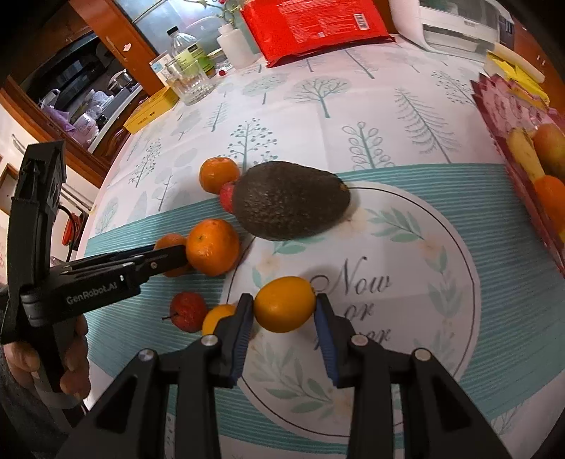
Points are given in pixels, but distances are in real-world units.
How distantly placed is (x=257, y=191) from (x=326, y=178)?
4.7cm

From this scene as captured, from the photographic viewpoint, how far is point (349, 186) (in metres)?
0.174

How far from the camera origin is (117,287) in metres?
0.094

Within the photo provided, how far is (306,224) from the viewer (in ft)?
0.458

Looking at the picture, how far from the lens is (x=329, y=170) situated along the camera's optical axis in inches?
7.35

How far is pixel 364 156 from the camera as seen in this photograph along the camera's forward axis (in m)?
0.181

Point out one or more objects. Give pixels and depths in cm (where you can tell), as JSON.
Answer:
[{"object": "pink fruit tray", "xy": [494, 117]}, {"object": "yellow-orange citrus", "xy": [284, 309], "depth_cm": 10.5}, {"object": "avocado", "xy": [290, 199], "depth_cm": 13.1}, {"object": "tabletop", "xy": [317, 105], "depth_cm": 23.2}]

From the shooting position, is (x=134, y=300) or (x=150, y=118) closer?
(x=134, y=300)

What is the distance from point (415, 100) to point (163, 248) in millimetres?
323

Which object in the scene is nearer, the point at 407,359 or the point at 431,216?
the point at 407,359

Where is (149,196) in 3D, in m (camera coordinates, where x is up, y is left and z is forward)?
(0.069, 0.200, 0.274)

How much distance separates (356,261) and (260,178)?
3.50 inches

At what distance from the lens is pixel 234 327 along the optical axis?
8.6 centimetres

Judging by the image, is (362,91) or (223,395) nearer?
(223,395)

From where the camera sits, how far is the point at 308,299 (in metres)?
0.110

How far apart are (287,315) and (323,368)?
60 mm

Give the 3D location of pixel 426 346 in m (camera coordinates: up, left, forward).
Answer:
(-0.070, -0.097, 0.110)

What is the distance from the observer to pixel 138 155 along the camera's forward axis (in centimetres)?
36.9
